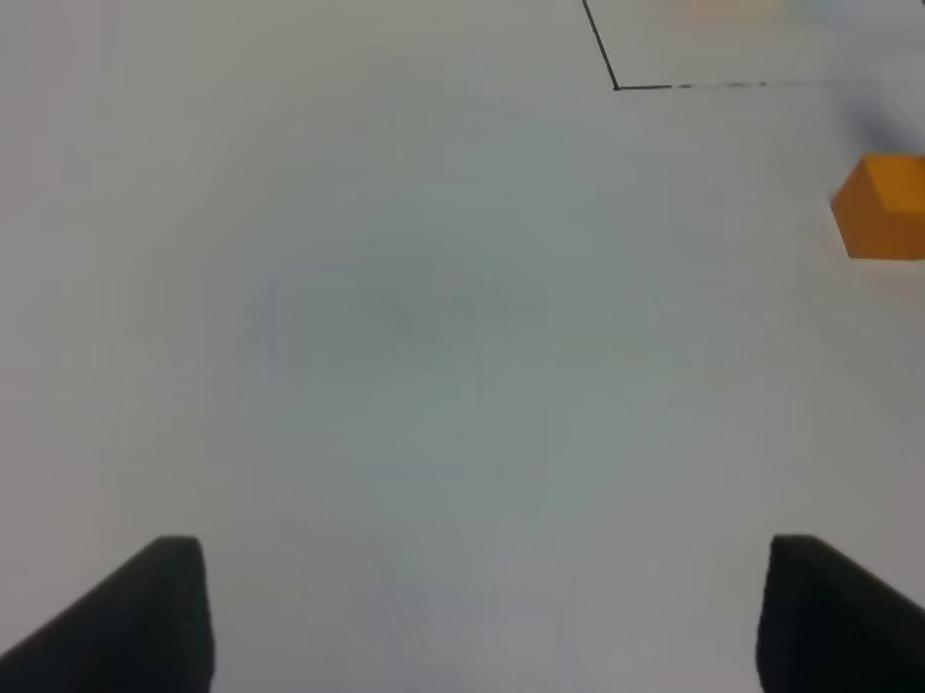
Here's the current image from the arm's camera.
What is the depth gap between the gripper fingertips and the orange block, along the approach direction only? No need to be exact. Reply in plain English. That'd be 327 mm.
The orange block, left or right of the fingertips, and how much? No need to be exact. Reply in plain English. It's 200 mm to the right.
